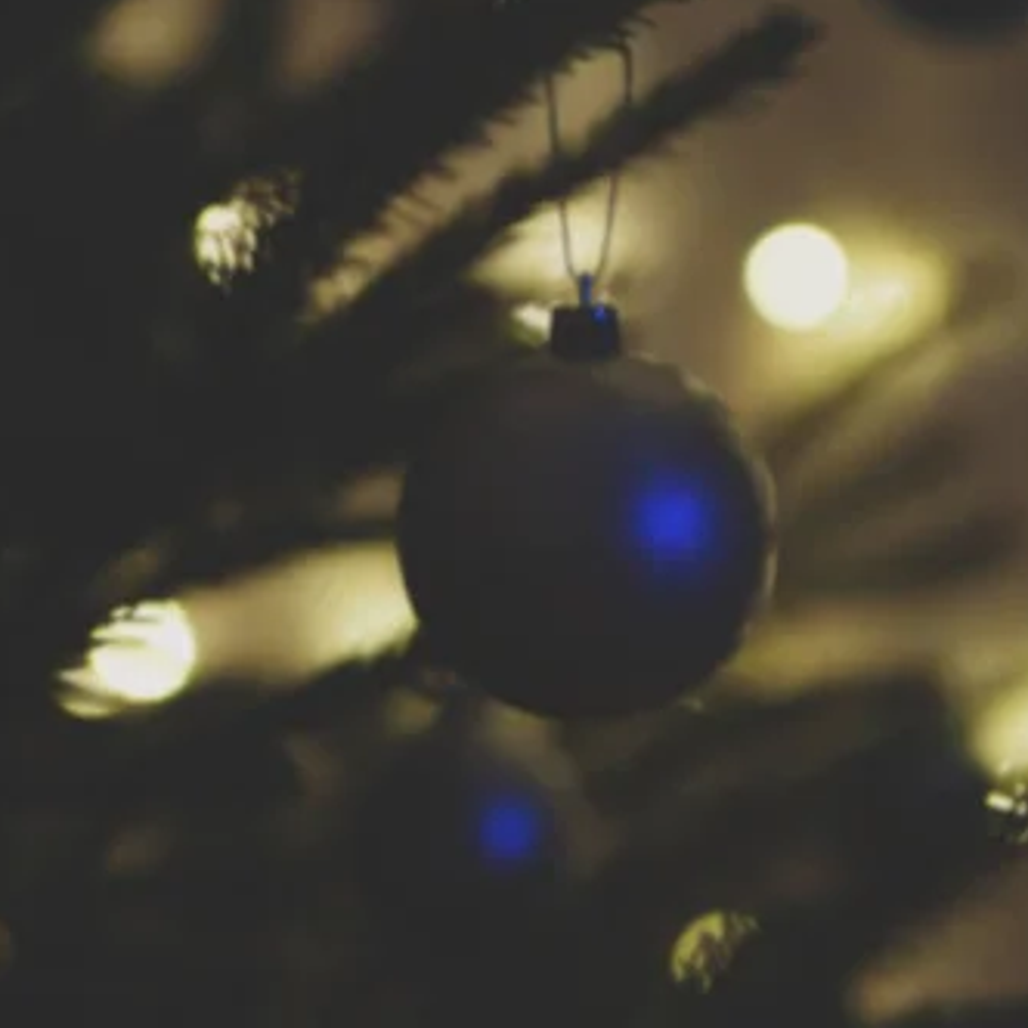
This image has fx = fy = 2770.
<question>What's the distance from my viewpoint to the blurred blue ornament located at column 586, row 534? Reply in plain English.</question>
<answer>Measured from the camera, the blurred blue ornament located at column 586, row 534 is 424 millimeters away.</answer>
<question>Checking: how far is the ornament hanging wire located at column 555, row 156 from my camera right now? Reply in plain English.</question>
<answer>From where the picture was taken, the ornament hanging wire located at column 555, row 156 is about 455 millimeters away.</answer>
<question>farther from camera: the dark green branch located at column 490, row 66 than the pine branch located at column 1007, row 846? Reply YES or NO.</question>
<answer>NO</answer>
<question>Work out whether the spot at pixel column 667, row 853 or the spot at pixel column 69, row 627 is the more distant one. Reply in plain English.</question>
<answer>Of the spot at pixel column 667, row 853 and the spot at pixel column 69, row 627, the one sitting further away is the spot at pixel column 667, row 853.</answer>
